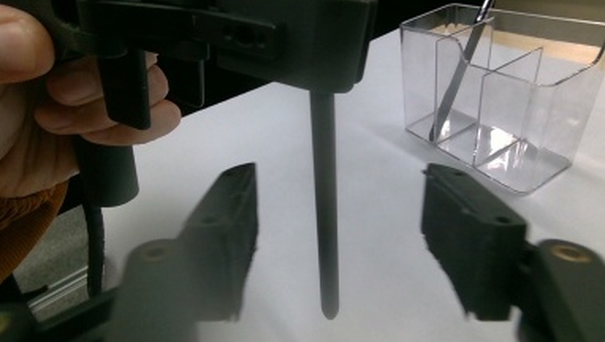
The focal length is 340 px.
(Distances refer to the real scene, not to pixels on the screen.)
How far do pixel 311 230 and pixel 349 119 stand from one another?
6.11 inches

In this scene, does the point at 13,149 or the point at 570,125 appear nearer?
the point at 13,149

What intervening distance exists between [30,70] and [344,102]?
33.0 centimetres

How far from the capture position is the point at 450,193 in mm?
82

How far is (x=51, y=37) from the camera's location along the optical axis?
0.10m

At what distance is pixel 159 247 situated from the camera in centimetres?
7.0

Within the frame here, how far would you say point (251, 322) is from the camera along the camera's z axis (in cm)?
21.1

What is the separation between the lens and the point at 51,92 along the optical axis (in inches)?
4.63

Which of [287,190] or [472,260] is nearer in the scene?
[472,260]

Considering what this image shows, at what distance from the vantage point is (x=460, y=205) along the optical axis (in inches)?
3.05

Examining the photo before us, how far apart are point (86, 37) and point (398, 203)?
0.22 m

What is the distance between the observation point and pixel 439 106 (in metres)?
0.27

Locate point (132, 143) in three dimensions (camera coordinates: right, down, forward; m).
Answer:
(-0.071, -0.012, 0.145)

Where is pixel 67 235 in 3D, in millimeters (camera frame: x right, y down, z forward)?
(-1053, 288, 1557)

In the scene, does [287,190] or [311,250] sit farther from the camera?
[287,190]

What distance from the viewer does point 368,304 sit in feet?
0.66

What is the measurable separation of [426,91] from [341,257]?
0.493 ft

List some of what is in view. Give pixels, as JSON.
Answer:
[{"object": "clear organizer", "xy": [515, 79]}]
